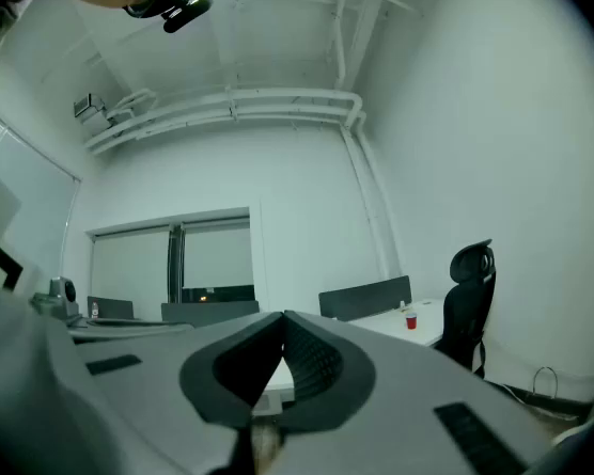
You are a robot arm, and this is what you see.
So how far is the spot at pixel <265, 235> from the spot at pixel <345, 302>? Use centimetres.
Roughly 82.2 centimetres.
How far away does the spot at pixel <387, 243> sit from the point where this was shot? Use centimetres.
Roughly 141.4 centimetres.
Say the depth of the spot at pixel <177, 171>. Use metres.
Roughly 1.369 metres.
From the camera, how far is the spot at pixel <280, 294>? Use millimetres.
Roughly 1218 millimetres.
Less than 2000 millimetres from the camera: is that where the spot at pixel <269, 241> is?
Yes.
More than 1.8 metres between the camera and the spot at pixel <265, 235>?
No.
